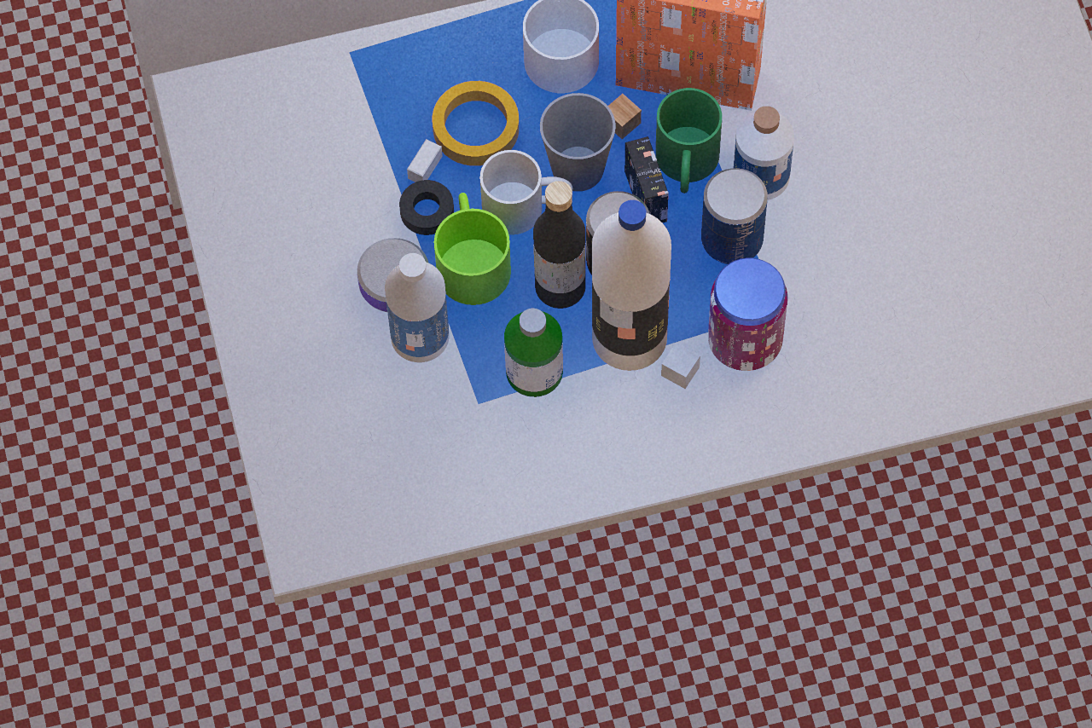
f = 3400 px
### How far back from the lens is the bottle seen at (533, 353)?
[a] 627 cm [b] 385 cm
b

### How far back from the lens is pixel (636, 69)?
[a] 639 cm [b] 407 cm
b

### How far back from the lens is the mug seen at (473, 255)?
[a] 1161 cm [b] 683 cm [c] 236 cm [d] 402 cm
d

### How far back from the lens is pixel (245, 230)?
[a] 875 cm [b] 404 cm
b

